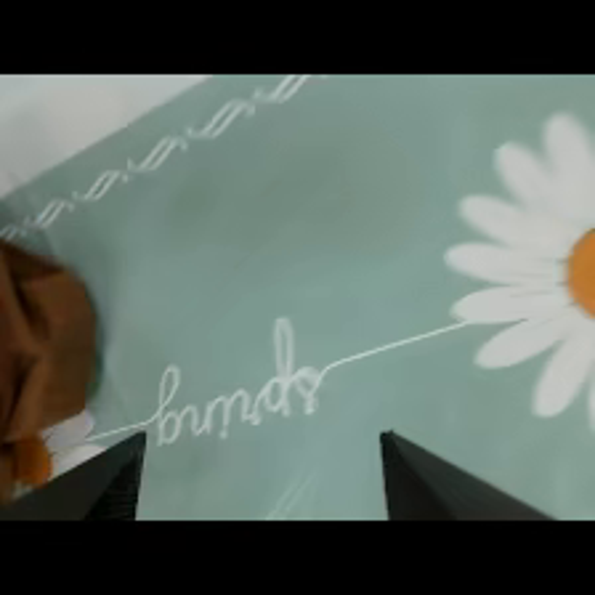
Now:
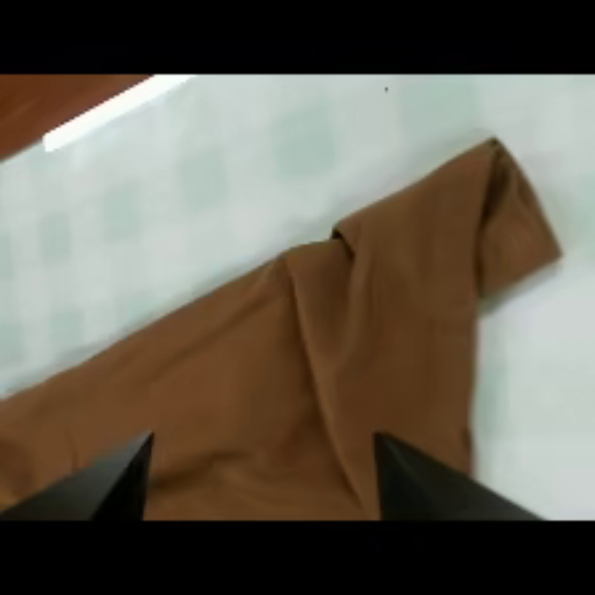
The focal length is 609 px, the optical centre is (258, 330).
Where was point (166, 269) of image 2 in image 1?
out of view
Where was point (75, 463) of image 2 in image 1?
out of view
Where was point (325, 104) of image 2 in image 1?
out of view
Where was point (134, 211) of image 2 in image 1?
out of view
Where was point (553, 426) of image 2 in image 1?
out of view
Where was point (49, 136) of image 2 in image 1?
out of view
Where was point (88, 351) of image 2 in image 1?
out of view
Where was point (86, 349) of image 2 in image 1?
out of view
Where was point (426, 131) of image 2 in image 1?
out of view
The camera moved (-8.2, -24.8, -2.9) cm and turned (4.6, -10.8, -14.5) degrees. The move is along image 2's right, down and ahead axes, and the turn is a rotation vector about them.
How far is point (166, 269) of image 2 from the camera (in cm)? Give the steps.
In image 1: out of view, so can't triangulate
Estimated depth ≈ 42.3 cm
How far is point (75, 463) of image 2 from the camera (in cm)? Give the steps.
In image 1: out of view, so can't triangulate
Estimated depth ≈ 44.1 cm
